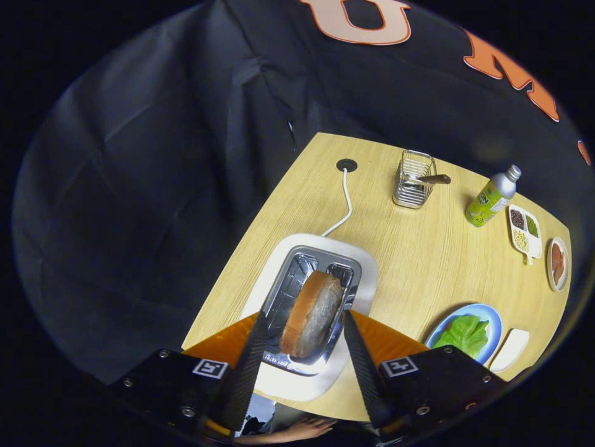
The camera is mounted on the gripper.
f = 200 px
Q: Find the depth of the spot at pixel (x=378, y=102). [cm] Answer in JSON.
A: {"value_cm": 52.5}
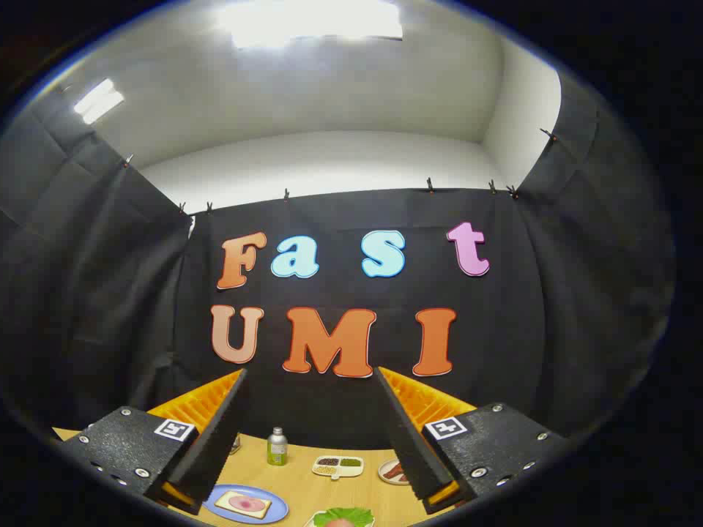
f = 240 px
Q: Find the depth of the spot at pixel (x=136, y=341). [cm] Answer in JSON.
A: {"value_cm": 77.0}
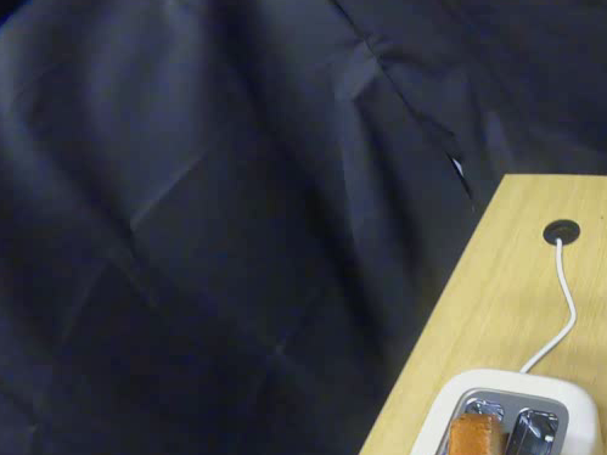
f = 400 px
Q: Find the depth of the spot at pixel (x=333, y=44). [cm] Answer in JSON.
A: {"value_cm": 77.9}
